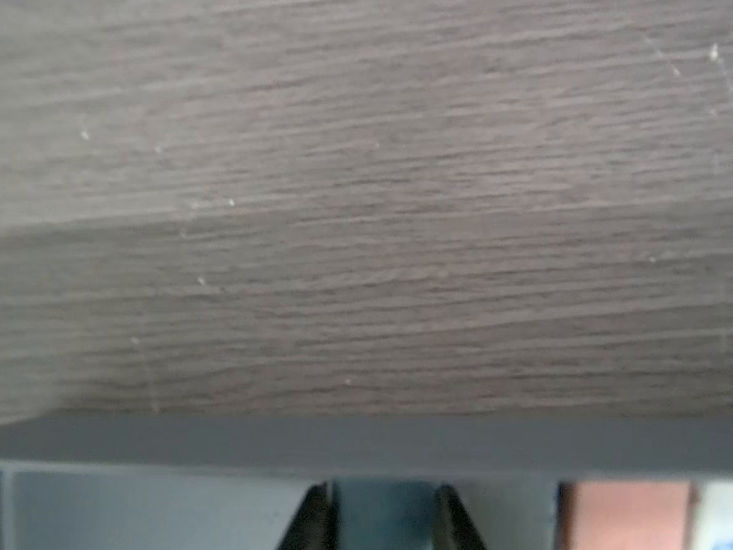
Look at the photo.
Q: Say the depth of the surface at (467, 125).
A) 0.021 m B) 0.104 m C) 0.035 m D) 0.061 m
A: B
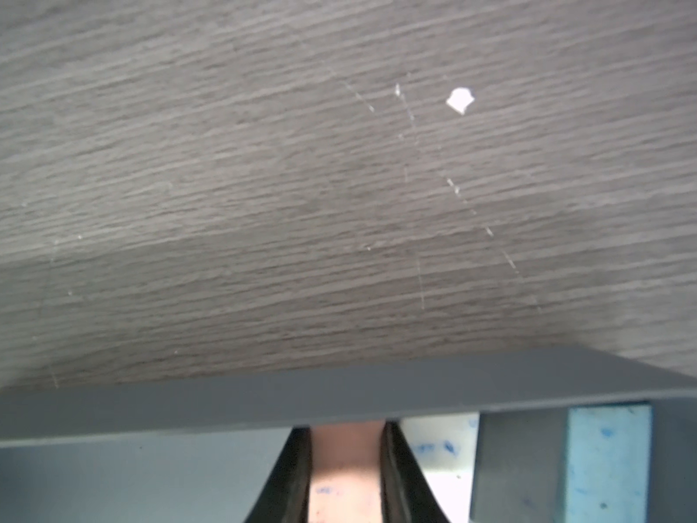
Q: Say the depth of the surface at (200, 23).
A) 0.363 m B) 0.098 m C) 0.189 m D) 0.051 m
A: B
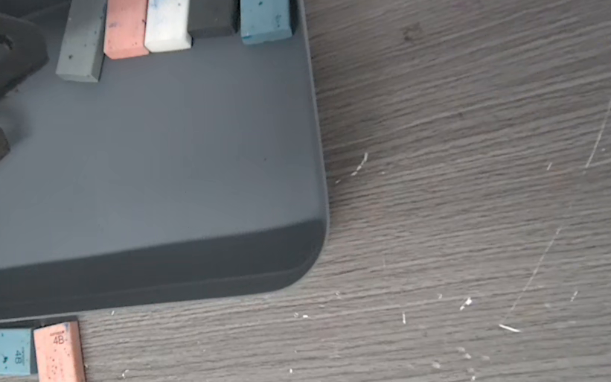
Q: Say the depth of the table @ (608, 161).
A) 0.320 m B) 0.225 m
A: B
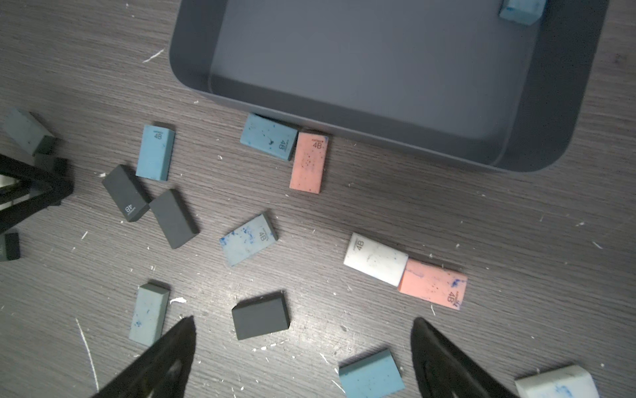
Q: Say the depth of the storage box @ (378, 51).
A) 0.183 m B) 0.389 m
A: A
